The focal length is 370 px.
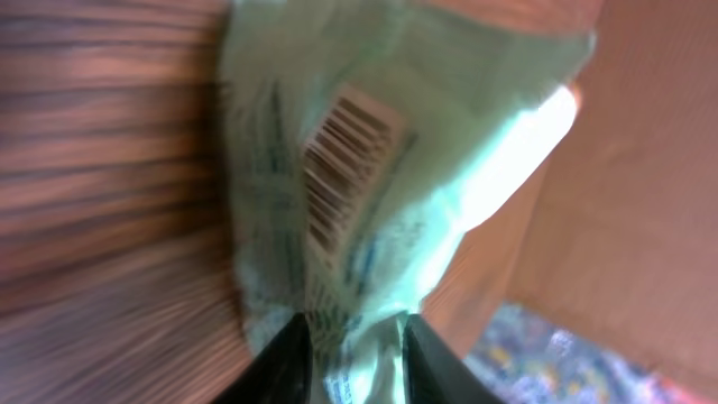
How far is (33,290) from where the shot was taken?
0.078 metres

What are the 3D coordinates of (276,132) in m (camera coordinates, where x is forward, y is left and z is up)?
(0.095, 0.021, 0.018)

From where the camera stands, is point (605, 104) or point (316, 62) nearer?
point (316, 62)

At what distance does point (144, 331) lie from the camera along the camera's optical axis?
10.3 centimetres

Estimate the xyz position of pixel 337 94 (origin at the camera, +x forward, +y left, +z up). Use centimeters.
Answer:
(9.4, 0.5, 2.7)

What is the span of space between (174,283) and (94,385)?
0.103ft

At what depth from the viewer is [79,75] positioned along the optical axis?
73 mm

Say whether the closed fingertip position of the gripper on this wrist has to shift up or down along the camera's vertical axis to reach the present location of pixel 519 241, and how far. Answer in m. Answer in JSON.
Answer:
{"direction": "down", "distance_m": 0.028}

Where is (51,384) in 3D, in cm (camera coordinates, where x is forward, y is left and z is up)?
(8.7, 7.3, -4.4)

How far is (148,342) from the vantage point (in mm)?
105

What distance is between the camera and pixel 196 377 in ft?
0.411

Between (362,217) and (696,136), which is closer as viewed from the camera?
(362,217)

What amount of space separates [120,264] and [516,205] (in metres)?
0.435

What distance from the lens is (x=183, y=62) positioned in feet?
0.290

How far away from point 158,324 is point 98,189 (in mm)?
46

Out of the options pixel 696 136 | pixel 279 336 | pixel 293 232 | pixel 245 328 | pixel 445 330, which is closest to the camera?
pixel 279 336

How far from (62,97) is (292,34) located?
5.4 centimetres

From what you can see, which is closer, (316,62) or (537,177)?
(316,62)

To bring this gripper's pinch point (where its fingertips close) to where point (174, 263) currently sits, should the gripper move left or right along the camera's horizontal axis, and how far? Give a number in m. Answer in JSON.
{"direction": "left", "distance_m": 0.052}

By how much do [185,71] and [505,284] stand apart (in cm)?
58.7

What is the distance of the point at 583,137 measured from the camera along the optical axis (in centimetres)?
47.0

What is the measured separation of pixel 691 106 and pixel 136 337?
21.77 inches

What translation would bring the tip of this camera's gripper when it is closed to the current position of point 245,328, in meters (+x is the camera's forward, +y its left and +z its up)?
(0.040, 0.041, -0.013)

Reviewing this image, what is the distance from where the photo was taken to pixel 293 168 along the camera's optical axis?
0.309ft

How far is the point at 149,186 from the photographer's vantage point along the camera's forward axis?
0.298 ft

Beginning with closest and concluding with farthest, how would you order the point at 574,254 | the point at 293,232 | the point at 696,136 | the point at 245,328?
the point at 293,232
the point at 245,328
the point at 696,136
the point at 574,254

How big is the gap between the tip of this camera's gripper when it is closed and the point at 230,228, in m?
0.051
